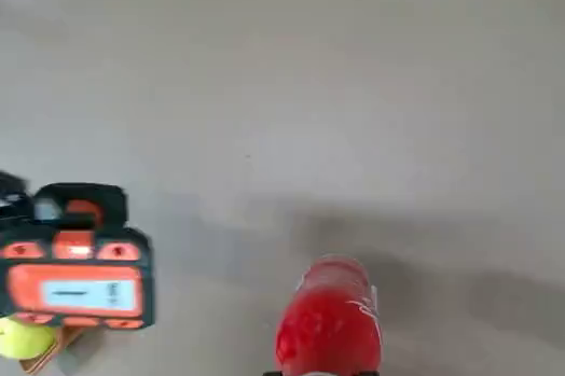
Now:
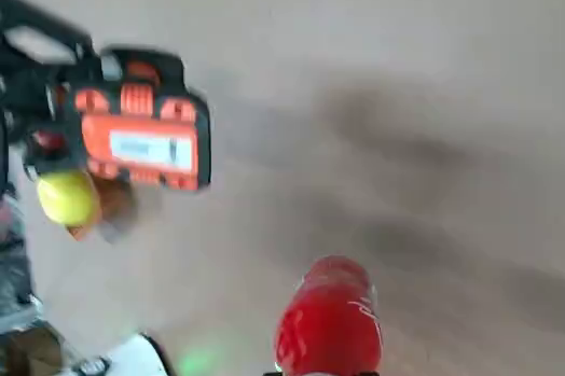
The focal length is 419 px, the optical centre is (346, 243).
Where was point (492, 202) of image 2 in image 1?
[476, 345]
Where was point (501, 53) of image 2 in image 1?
[468, 207]
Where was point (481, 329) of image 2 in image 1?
out of view
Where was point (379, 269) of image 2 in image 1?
out of view
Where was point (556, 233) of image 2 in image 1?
out of view
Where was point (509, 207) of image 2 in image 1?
[493, 350]
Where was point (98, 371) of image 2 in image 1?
out of view
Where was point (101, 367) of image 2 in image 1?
out of view
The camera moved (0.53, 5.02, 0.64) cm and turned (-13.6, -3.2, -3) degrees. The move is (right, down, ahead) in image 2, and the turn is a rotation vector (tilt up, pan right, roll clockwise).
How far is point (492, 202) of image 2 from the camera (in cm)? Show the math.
Match in image 1: (476, 345)
Lens distortion: small
Without the rotation = (476, 345) rotated by (13.6, 3.2, 3) degrees = (495, 252)
Parallax in y = 252 - 202 = 50 px
Pixels from centre = 252 - 243 = 9 px
Depth = (focal length × move down - pixels from centre × move ahead) / parallax = (419 × 5.02 - 9 × 0.64) / 50 = (2103.38 - 5.76) / 50 = 2097.62 / 50 = 42.0 cm
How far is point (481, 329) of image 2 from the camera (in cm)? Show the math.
Match in image 1: out of view, so can't triangulate
Estimated depth ≈ 45.0 cm
